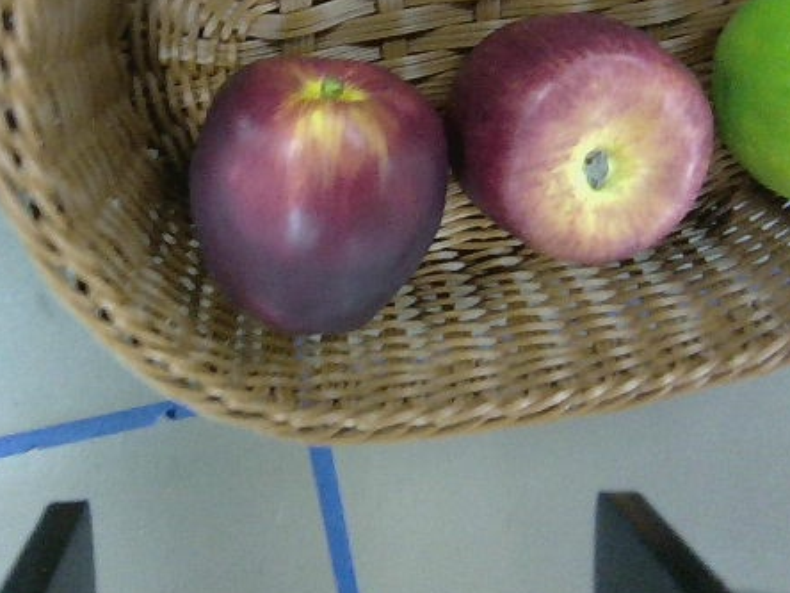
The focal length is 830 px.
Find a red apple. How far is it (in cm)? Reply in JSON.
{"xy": [319, 162], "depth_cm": 22.0}
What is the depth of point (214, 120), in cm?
23.9
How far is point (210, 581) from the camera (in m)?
0.373
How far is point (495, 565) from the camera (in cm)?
38.9
